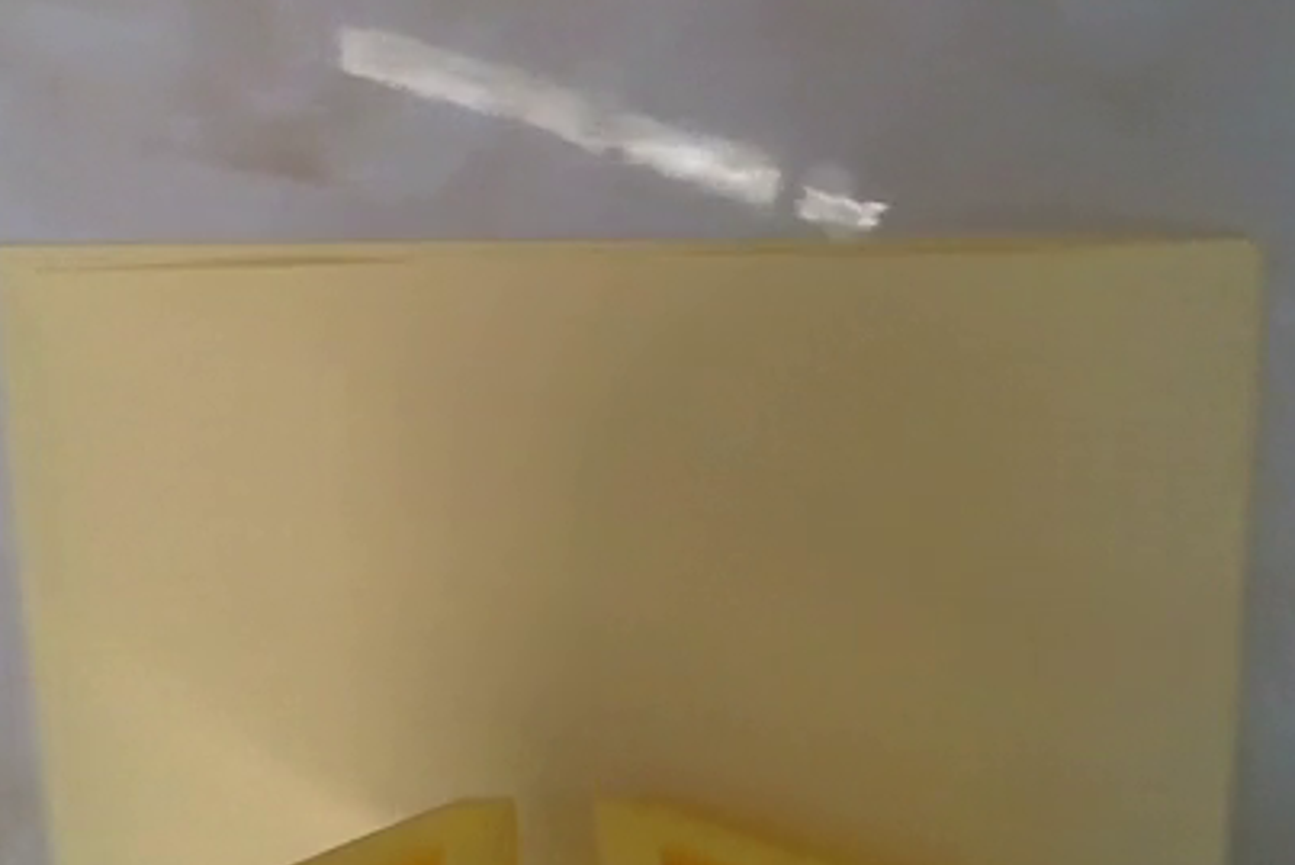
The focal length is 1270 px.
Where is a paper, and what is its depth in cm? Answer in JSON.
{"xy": [830, 545], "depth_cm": 8.4}
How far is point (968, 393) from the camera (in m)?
0.079
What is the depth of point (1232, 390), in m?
0.075
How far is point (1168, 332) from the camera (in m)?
0.075
